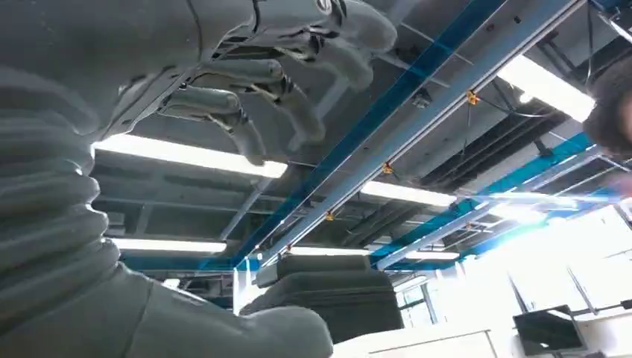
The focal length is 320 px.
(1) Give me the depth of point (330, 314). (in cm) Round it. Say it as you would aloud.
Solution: Forty-four centimetres
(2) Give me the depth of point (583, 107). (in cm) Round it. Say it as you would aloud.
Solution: Two hundred twenty-nine centimetres
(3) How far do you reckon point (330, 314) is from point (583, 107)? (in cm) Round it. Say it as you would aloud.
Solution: Two hundred seventy-three centimetres
